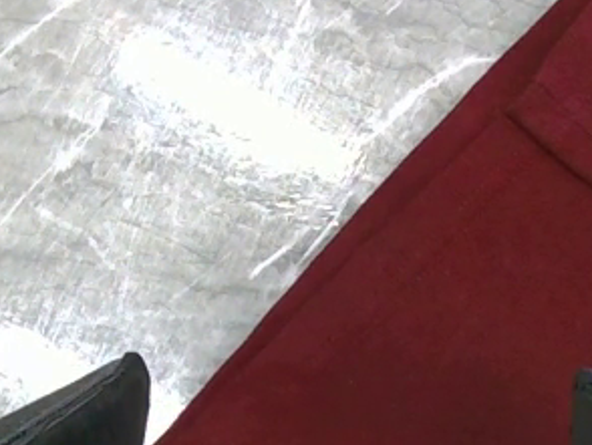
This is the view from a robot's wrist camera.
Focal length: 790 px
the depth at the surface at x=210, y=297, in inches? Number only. 10.0
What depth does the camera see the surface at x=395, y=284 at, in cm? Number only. 25.3
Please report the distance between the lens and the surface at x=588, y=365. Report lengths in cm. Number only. 25.2
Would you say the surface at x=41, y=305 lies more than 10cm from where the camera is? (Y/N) Y
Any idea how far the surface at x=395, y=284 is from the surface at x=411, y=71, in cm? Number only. 6.8
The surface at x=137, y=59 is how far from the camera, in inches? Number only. 10.0
